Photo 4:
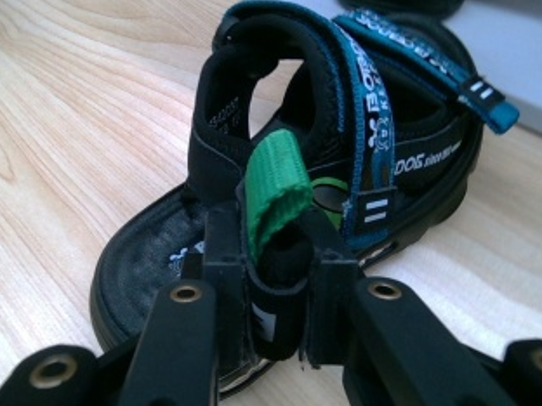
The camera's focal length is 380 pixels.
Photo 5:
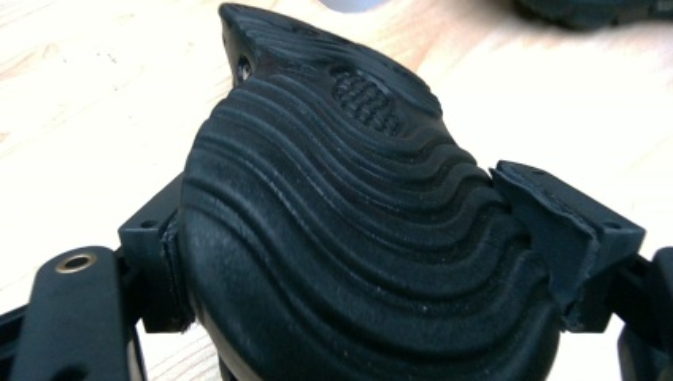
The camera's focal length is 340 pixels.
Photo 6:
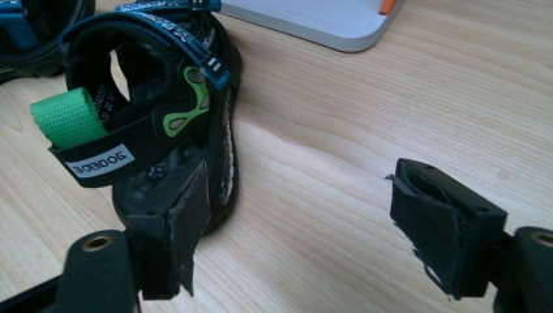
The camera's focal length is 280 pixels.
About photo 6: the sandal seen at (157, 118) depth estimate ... 12 cm
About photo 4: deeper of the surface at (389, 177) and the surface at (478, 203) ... the surface at (478, 203)
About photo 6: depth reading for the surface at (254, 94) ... 21 cm
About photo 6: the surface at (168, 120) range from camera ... 13 cm
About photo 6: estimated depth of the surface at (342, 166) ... 17 cm
